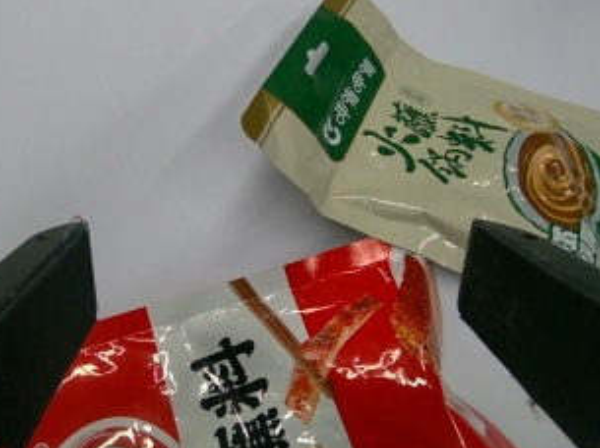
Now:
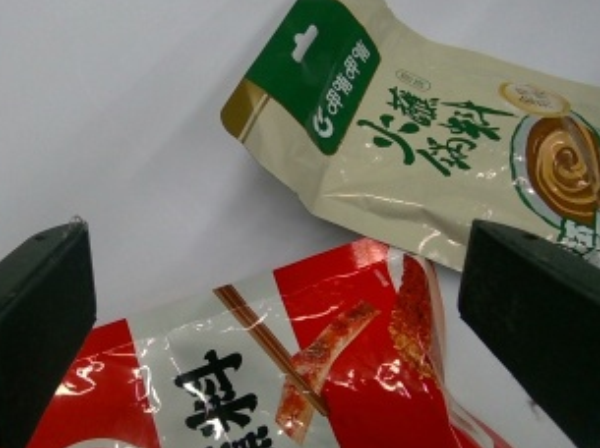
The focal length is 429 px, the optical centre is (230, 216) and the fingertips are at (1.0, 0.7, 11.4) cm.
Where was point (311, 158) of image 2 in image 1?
[321, 163]
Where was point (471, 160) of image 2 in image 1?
[467, 169]
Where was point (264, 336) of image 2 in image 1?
[275, 325]
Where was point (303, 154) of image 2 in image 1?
[314, 159]
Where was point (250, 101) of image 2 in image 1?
[267, 109]
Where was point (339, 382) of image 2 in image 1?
[344, 367]
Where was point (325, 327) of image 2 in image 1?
[332, 317]
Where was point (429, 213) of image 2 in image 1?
[429, 216]
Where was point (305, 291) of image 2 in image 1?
[314, 285]
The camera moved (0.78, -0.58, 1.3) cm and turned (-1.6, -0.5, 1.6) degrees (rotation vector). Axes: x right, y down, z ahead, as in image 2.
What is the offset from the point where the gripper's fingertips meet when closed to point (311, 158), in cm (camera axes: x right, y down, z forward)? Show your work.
Same point in image 1: (321, 163)
Lens distortion: small
Without the rotation = (321, 163) rotated by (1.6, 0.5, -1.6) degrees = (324, 148)
Parallax in x = 324 - 311 = 13 px
Pixels from centre = 324 - 230 = 94 px
Depth = (focal length * move right - pixels from centre * move ahead) / parallax = (429 * 0.78 - 94 * 1.3) / 13 = (334.62 - 122.2) / 13 = 212.42 / 13 = 16.3 cm
Right of the camera = (x - centre x) * depth / focal length = (311 - 230) * 16.3 / 429 = 3.1 cm
Down from the camera = (y - centre y) * depth / focal length = (158 - 216) * 16.3 / 429 = -2.2 cm
Offset = (right, down, depth) - fingertips = (3.1, -2.2, 16.3) - (1.0, 0.7, 11.4) = (2.1, -2.9, 4.9) cm
Would closing now pinch that exact spot? no
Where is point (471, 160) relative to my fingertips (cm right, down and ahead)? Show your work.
Same point in image 1: (467, 169)
Lens distortion: small
Without the rotation = (467, 169) rotated by (1.6, 0.5, -1.6) degrees = (471, 150)
Parallax in y = 150 - 160 = -10 px
Pixels from centre = 150 - 216 = -66 px
Depth = (focal length * move down - pixels from centre * move ahead) / parallax = (429 * (-0.58) - (-66) * 1.3) / (-10) = (-248.82 - (-85.8)) / (-10) = -163.02 / (-10) = 16.3 cm
Right of the camera = (x - centre x) * depth / focal length = (471 - 230) * 16.3 / 429 = 9.2 cm
Down from the camera = (y - centre y) * depth / focal length = (160 - 216) * 16.3 / 429 = -2.1 cm
Offset = (right, down, depth) - fingertips = (9.2, -2.1, 16.3) - (1.0, 0.7, 11.4) = (8.2, -2.8, 4.9) cm
Would closing now pinch that exact spot? no
